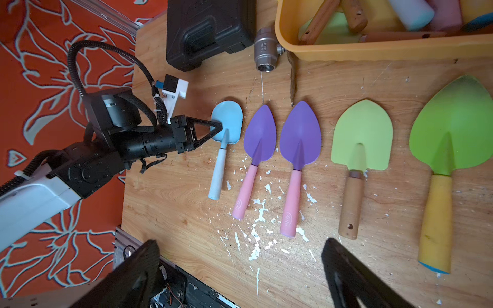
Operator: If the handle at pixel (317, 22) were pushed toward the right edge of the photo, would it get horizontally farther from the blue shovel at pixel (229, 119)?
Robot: Yes
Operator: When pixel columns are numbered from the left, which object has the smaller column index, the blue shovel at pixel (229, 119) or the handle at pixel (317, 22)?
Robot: The blue shovel
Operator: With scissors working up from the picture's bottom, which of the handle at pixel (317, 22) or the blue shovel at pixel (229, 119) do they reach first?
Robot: The blue shovel
